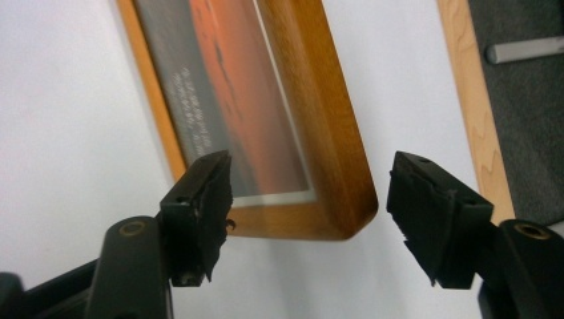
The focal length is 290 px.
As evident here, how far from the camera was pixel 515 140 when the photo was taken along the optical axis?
3.513ft

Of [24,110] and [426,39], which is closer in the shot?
[24,110]

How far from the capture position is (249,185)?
12.0 cm

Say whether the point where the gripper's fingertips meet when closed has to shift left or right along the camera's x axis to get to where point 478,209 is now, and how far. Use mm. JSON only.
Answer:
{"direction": "right", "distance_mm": 38}

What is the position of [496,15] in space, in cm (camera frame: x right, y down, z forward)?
(82.5, -55.5, 109.4)

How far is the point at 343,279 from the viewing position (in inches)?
8.53

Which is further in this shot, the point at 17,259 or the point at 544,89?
the point at 544,89

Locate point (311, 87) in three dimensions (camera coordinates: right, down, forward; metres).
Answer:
(0.010, -0.024, 0.094)

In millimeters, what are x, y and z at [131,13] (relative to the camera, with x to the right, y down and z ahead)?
(-86, -84, 164)

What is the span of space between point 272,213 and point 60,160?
13.3 cm

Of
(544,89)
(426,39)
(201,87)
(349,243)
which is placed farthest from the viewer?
(544,89)

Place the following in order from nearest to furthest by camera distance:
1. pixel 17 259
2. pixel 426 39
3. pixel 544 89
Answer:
pixel 17 259 → pixel 426 39 → pixel 544 89

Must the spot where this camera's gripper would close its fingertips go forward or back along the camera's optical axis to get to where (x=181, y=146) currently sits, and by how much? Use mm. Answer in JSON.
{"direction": "forward", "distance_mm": 53}

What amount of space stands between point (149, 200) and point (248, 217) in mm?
85

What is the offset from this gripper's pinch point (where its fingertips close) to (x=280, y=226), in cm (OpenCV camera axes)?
(-0.9, 2.0, 1.2)

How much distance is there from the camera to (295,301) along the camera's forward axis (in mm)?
205

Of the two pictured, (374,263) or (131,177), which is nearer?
(131,177)

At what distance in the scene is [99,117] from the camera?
0.173 meters

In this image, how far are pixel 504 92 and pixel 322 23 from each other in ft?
4.225

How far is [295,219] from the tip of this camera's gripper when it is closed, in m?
0.016

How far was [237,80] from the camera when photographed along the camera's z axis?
0.364 ft

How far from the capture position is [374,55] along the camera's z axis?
0.231m

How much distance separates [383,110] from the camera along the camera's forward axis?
0.232 meters

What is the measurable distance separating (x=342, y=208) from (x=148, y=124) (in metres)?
0.138

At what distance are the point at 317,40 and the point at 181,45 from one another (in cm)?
7.6

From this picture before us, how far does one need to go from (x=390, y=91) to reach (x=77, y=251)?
0.802ft

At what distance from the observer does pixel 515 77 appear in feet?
3.549
